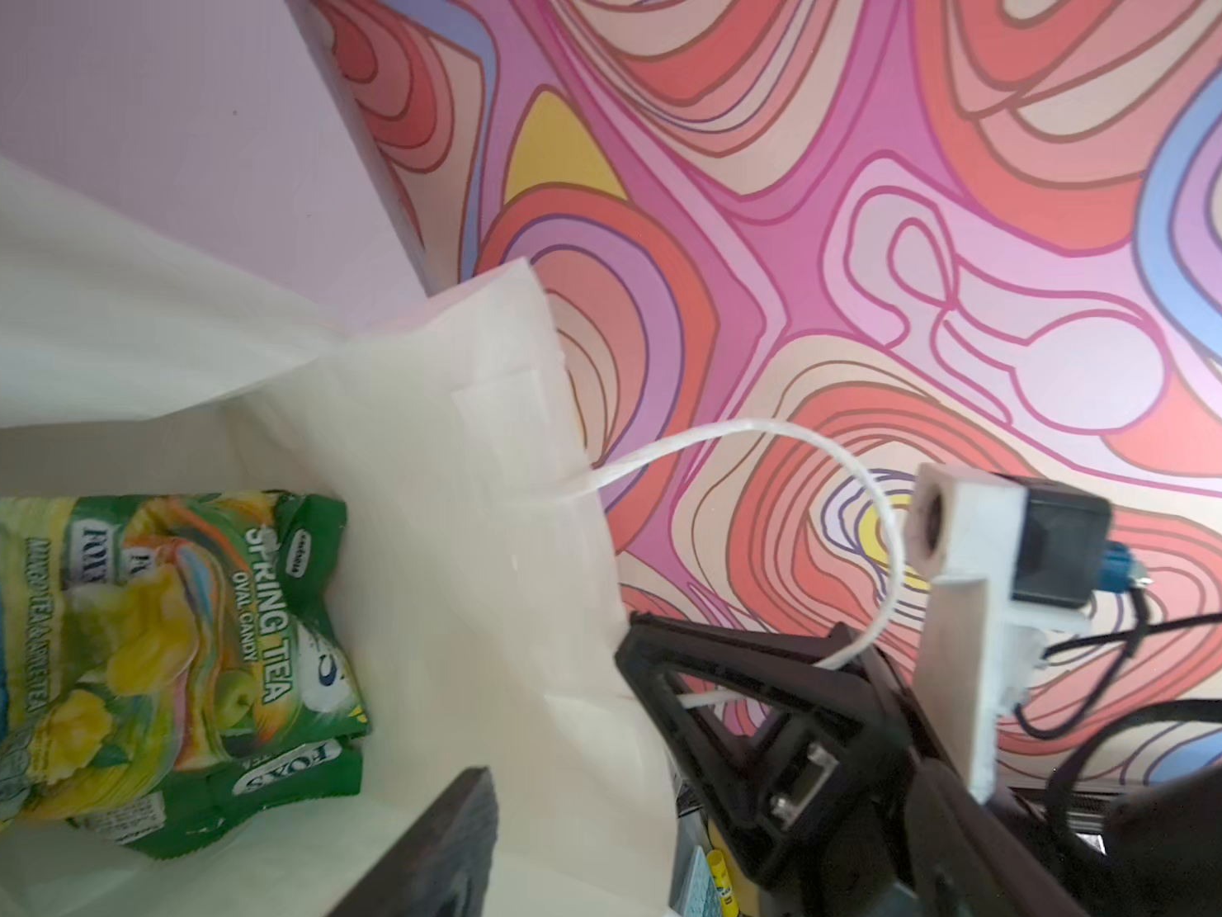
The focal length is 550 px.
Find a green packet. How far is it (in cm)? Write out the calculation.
Position in the image: (140, 675)
Edge pixels: (123, 496), (160, 856)
Size in pixels = sqrt((160 - 123)^2 + (856 - 496)^2) = 362 px
Actual size ≈ 15.7 cm
Depth = focal length * actual size / size in pixels = 550 * 15.7 / 362 = 23.9 cm
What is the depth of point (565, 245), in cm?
48.2
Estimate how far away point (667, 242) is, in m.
0.45
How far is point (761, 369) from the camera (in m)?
0.47
